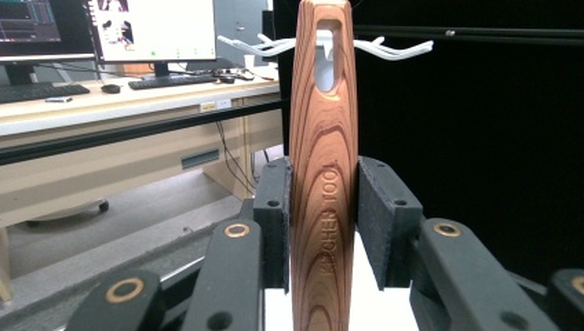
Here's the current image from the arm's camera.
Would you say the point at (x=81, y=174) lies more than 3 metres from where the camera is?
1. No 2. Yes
1
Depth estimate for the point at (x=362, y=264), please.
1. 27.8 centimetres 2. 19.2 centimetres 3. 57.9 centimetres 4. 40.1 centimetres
3
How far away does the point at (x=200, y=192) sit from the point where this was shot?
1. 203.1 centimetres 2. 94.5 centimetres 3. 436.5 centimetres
1
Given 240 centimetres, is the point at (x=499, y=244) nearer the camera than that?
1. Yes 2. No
1
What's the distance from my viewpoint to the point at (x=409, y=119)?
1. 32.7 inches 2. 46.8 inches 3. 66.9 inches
2
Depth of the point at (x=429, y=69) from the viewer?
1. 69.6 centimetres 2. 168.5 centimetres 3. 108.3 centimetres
3
